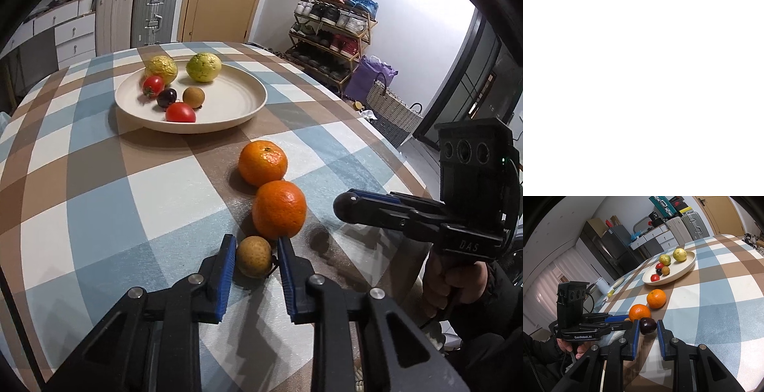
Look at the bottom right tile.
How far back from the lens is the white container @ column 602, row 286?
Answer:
112.9 centimetres.
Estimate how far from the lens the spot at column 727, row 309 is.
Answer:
10.0 centimetres.
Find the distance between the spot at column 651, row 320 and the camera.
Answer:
12.8 centimetres.
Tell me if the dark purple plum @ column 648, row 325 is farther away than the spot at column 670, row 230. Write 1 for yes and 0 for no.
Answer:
0
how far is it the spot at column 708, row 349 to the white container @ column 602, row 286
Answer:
127.6 centimetres.
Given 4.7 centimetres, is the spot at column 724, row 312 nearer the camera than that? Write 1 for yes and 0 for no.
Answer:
0
